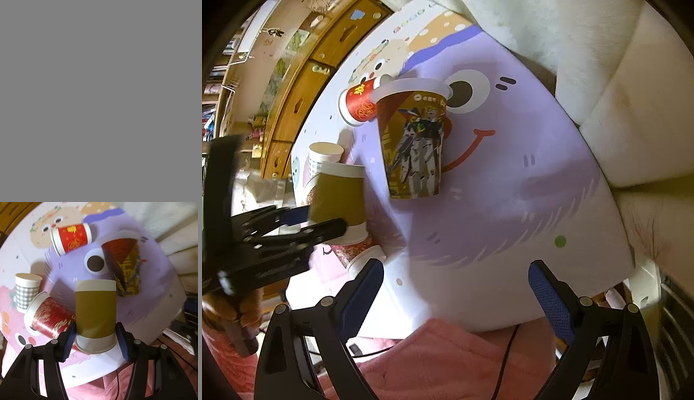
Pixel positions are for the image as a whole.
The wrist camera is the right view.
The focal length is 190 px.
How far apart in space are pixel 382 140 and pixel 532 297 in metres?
0.237

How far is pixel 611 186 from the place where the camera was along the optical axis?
0.481ft

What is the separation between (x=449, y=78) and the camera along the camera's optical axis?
0.210m

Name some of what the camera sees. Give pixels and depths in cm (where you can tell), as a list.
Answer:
- pale sofa [632, 107]
- tall robot-print cup [414, 138]: 16.3 cm

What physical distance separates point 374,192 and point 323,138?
260mm

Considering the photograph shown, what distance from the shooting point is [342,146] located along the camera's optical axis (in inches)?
12.45

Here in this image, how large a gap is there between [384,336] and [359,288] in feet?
1.116

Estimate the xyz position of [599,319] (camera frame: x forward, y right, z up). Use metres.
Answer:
(0.053, 0.061, -0.045)

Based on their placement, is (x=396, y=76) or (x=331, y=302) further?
(x=396, y=76)

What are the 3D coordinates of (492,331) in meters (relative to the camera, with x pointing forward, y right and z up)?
(0.217, 0.050, -0.161)

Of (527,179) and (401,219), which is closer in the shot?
(527,179)

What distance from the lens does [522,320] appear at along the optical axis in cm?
19.8

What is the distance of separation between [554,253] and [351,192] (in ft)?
0.789

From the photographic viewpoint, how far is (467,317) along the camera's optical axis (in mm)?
229

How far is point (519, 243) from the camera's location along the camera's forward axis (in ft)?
0.638

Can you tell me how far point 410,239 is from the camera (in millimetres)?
256

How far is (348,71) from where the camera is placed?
12.42 inches

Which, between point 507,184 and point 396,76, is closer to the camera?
point 507,184
